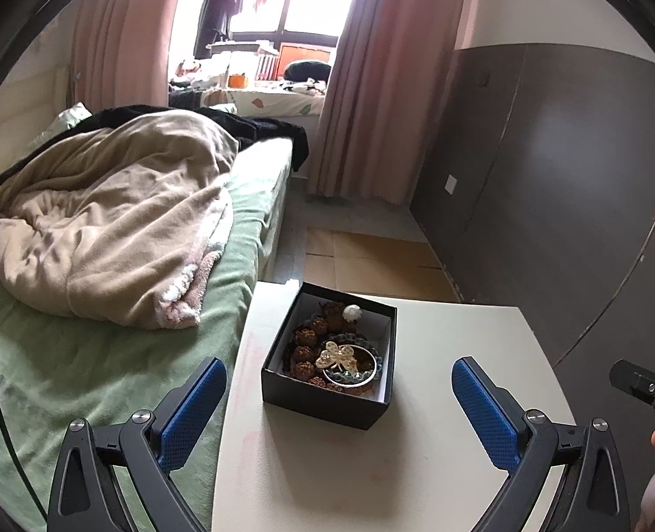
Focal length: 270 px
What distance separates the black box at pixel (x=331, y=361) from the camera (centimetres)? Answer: 24.0 centimetres.
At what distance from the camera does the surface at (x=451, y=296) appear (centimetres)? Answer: 111.1 centimetres.
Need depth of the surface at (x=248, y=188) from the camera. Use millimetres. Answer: 618 millimetres.
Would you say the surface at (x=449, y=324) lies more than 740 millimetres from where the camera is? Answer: No.
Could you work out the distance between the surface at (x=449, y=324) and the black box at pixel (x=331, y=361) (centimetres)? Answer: 19.8 centimetres.
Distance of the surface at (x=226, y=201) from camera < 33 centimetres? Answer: No.
